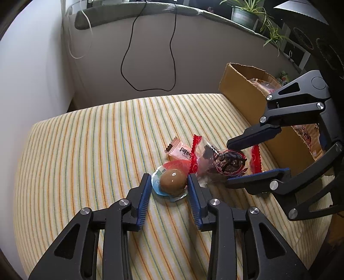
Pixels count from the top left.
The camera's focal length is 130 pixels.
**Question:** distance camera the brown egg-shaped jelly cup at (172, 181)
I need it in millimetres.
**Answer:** Roughly 113 mm.

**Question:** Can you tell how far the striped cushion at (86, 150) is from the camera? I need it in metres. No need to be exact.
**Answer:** Roughly 0.13 m.

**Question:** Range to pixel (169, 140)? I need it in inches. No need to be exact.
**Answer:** Roughly 6 in.

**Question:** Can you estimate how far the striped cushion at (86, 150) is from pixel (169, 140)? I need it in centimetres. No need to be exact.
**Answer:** Roughly 10 cm.

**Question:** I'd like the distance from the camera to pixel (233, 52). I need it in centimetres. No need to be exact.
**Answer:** Roughly 46 cm.

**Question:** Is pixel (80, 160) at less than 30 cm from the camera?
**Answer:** Yes.

